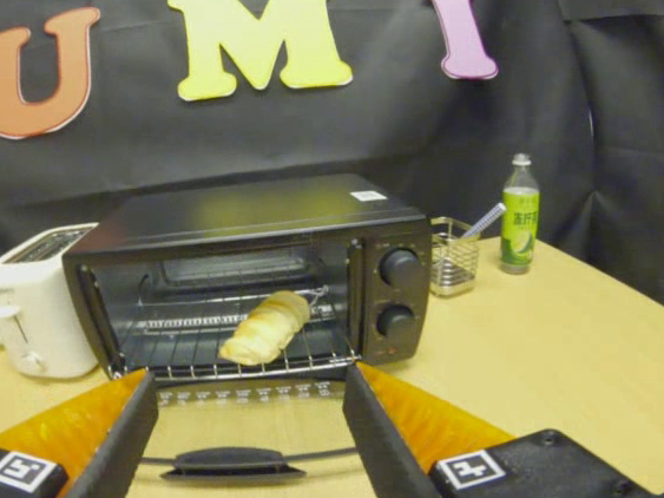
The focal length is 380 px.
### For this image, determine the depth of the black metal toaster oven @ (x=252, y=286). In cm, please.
48.4 centimetres

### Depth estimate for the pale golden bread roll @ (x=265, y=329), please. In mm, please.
313 millimetres

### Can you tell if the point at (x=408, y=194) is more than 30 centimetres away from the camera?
yes

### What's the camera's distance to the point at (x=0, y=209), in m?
0.531 metres

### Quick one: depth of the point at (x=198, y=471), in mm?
223 millimetres

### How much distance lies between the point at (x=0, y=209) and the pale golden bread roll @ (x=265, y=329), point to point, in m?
0.650 metres

